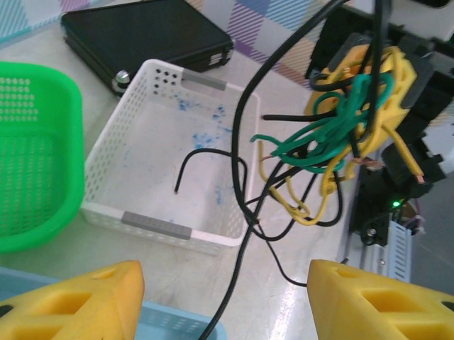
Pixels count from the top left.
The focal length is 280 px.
### In the image, does the blue tray near (161, 322) appear up or down from the grey strip near (144, 222)?
down

### right or left: gripper position relative to the grey strip near (144, 222) in the photo?
right

### If the robot's other arm moved the blue tray near (161, 322) into line with this gripper, toward which side of the image would it move it?
right

### Would moving the gripper ahead by 8 cm leave its fingertips short of the blue tray near (161, 322)? Return a boolean.
true

